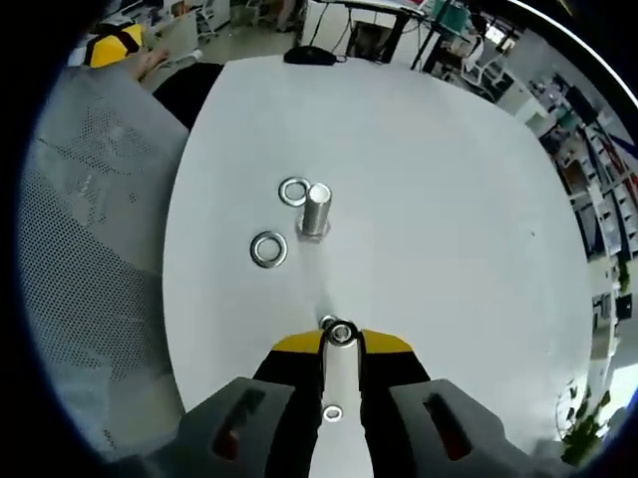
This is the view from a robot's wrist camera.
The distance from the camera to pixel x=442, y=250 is 9.0 in.
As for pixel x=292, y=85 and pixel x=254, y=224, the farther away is pixel x=292, y=85.
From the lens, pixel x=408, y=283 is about 8.2 in away.
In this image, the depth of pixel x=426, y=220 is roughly 9.3 in.
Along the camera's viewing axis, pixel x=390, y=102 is 12.4 in out.
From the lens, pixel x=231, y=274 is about 7.2 in away.
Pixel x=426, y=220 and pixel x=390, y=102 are 9.4 in apart.
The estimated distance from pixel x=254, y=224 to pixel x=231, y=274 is 2.2 in.
